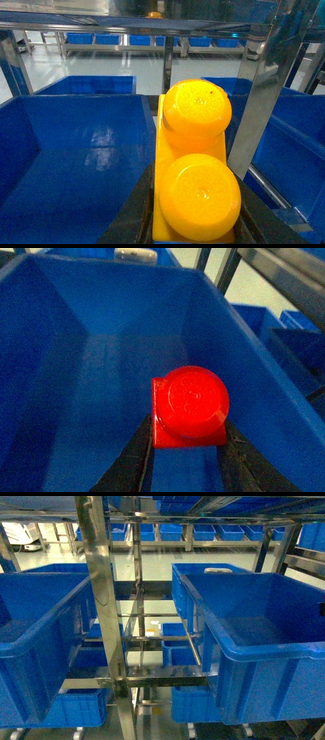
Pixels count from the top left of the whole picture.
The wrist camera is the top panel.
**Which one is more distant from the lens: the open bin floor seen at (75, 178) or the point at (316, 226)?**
open bin floor seen at (75, 178)

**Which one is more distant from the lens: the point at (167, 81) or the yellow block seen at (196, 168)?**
point at (167, 81)

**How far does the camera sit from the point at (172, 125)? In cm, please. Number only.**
7

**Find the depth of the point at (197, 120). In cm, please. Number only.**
7

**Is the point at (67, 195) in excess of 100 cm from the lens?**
No.

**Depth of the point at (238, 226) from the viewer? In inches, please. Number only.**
3

